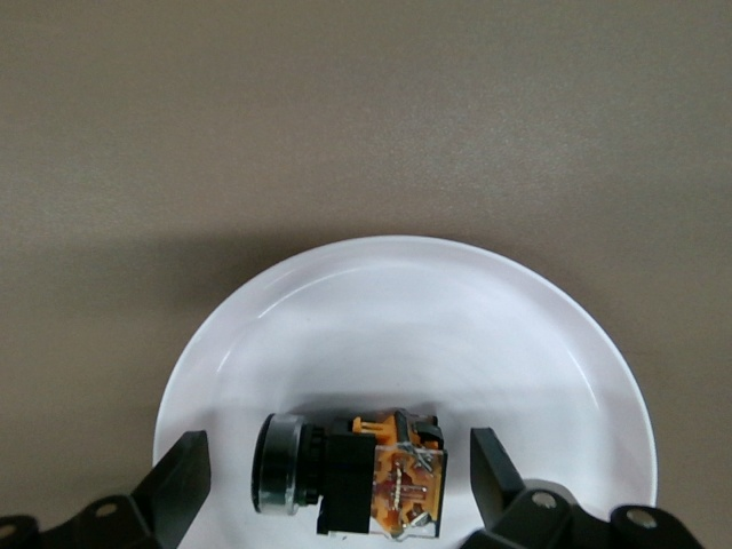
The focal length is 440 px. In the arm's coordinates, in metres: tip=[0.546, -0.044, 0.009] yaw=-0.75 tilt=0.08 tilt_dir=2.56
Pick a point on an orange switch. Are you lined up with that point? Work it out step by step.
Orange switch: at (356, 475)
Spot straight below the gripper: (339, 437)
Error right in the image ~ 0.008 m
Error up in the image ~ -0.007 m
Image right, in the arm's axes = (cos(yaw), sin(yaw)) = (cos(-0.75), sin(-0.75)) = (0.732, -0.682)
Image up, in the arm's axes = (-sin(yaw), cos(yaw)) = (0.682, 0.732)
Move = error right * image right + error up * image up = 0.008 * (0.732, -0.682) + (-0.007) * (0.682, 0.732) = (0.001, -0.011) m
Goal = tip + move = (0.546, -0.044) + (0.001, -0.011) = (0.547, -0.055) m
Length of the move = sqrt(0.001**2 + (-0.011)**2) = 0.011 m
Lined up (within 0.02 m)? 0.011 < 0.02, so yes
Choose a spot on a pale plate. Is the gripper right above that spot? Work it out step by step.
Pale plate: at (456, 332)
Spot straight below the gripper: (339, 437)
Error right in the image ~ 0.044 m
Error up in the image ~ 0.037 m
Image right, in the arm's axes = (cos(yaw), sin(yaw)) = (cos(-0.75), sin(-0.75)) = (0.732, -0.682)
Image up, in the arm's axes = (-sin(yaw), cos(yaw)) = (0.682, 0.732)
Move = error right * image right + error up * image up = 0.044 * (0.732, -0.682) + 0.037 * (0.682, 0.732) = (0.057, -0.003) m
Goal = tip + move = (0.546, -0.044) + (0.057, -0.003) = (0.603, -0.047) m
Length of the move = sqrt(0.057**2 + (-0.003)**2) = 0.057 m
Lined up (within 0.02 m)? 0.057 >= 0.02, so no
